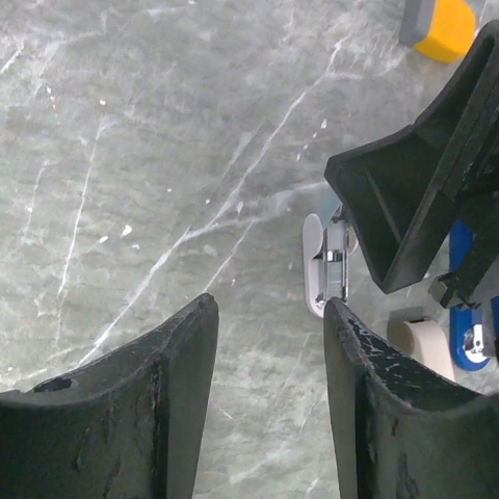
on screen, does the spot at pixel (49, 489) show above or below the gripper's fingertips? Below
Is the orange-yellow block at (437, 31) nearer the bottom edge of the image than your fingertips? No
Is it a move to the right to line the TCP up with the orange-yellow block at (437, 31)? Yes
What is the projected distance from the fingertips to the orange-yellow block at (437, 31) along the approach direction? 9.4 in
